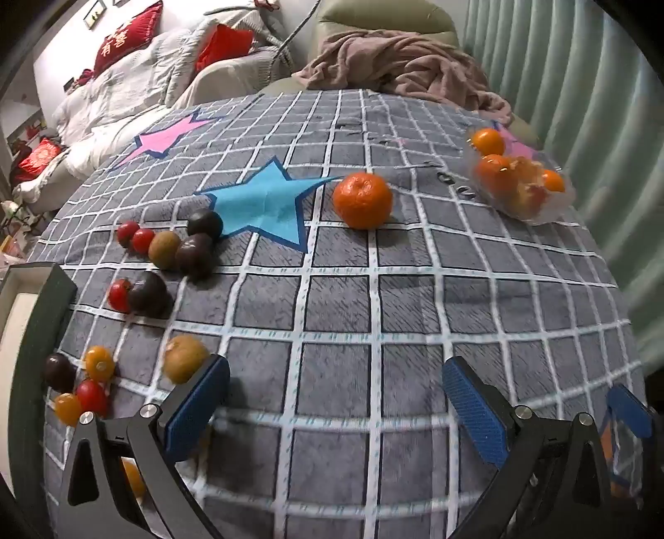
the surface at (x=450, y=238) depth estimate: 0.168 meters
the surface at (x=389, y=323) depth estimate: 0.131 meters
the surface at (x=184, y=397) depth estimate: 0.071 meters
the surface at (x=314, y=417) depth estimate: 0.104 meters
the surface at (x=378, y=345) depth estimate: 0.124 meters
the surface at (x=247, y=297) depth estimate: 0.140 meters
